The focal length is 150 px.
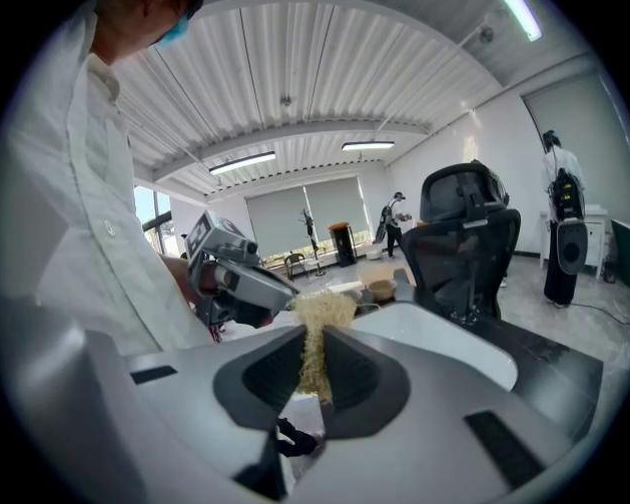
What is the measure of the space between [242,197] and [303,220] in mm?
1715

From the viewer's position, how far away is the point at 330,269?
12.813 ft

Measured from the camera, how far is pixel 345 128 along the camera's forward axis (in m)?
2.07

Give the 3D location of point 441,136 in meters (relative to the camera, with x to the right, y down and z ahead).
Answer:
(2.666, -2.457, 2.152)

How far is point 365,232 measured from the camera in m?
4.12

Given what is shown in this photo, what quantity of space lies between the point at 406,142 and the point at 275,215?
12.281 ft

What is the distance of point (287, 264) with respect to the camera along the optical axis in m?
3.90

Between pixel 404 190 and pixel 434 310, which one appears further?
pixel 404 190

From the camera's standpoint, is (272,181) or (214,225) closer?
(214,225)

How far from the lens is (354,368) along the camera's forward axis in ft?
0.23

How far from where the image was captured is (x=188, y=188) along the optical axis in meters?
2.74

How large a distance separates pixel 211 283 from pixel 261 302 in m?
0.07

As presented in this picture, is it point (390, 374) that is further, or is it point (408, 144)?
point (408, 144)

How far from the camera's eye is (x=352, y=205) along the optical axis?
13.229 feet

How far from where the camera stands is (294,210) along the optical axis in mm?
3872

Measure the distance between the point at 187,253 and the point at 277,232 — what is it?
378.8cm

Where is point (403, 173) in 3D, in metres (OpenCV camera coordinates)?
(2.409, -2.150, 3.523)

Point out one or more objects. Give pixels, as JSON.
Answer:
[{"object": "straw-coloured fibre scrubber", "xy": [319, 318]}]
